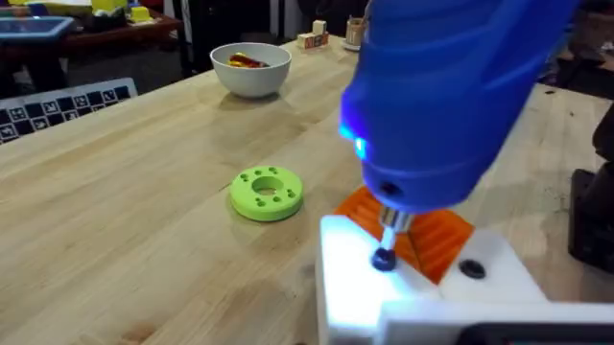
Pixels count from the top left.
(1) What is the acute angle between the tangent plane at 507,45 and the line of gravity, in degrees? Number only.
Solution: 4
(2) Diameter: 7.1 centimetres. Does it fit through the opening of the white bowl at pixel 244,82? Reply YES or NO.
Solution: YES
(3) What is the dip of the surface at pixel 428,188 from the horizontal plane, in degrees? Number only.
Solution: 79
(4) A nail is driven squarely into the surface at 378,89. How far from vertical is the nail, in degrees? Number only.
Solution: 76
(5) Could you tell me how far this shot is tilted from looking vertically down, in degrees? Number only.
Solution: 54
